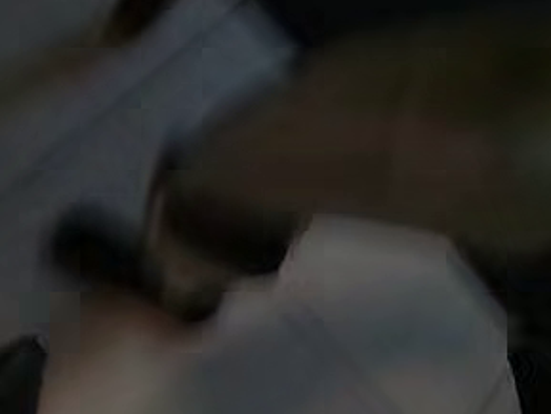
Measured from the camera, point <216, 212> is 422 millimetres away.
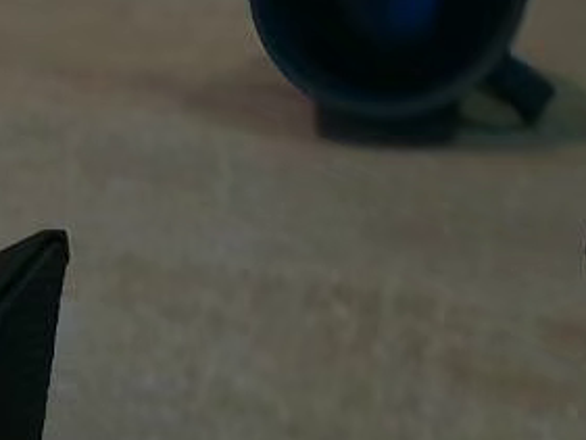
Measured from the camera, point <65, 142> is 272 millimetres away.
